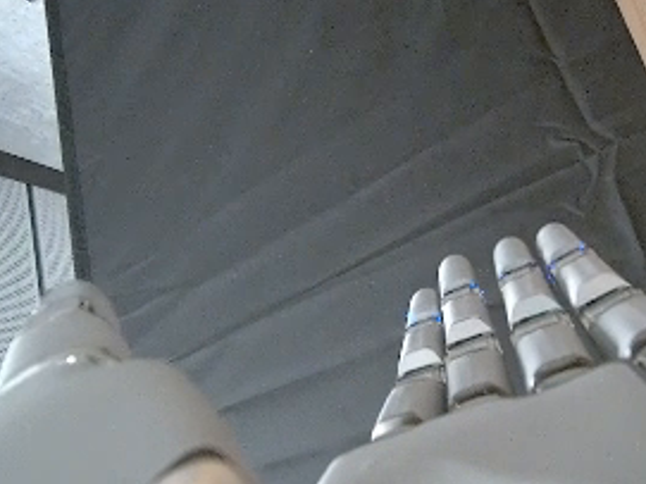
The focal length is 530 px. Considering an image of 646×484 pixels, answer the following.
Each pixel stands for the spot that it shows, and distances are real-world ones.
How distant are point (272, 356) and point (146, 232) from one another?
0.965 feet

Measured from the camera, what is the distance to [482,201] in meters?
0.59

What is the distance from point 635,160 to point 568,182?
6.9 centimetres

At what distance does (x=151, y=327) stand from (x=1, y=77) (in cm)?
100.1

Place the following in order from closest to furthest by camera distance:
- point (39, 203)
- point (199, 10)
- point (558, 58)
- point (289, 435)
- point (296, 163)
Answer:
point (558, 58)
point (289, 435)
point (296, 163)
point (199, 10)
point (39, 203)

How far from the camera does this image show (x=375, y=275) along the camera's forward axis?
0.65 metres

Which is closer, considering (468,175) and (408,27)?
(468,175)

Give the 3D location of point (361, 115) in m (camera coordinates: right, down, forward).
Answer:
(0.055, -0.152, 0.703)

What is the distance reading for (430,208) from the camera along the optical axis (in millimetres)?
627

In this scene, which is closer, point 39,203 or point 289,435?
point 289,435

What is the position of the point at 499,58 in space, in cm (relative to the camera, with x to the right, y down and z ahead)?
(21.5, -20.3, 62.0)

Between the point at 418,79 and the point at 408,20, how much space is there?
0.08 metres

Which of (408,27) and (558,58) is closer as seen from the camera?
(558,58)

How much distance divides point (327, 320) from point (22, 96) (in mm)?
1279

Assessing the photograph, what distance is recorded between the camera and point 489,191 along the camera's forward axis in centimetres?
59.3

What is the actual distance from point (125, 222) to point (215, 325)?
0.794 feet

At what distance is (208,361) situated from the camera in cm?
74.6

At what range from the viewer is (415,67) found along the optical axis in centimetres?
67.6

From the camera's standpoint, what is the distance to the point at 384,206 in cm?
65.9

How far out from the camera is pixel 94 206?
0.92 m

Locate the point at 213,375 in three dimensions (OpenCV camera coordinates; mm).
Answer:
(-141, 166, 737)

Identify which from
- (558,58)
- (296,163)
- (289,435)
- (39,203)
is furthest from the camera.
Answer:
(39,203)

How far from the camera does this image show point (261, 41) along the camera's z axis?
0.82 meters
